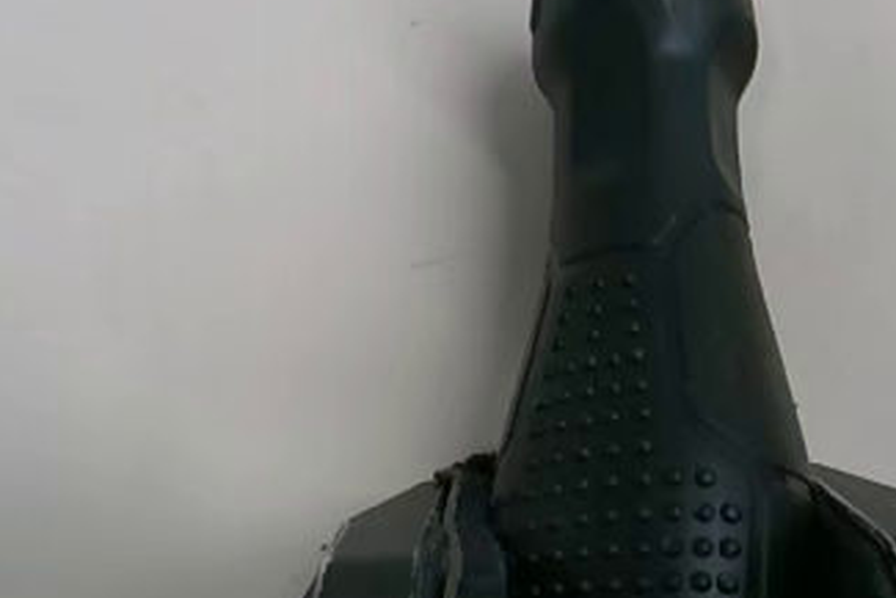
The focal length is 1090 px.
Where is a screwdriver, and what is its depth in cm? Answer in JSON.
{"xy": [652, 502], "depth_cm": 8.0}
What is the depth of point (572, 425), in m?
0.085
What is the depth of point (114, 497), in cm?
10.4
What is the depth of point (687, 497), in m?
0.079
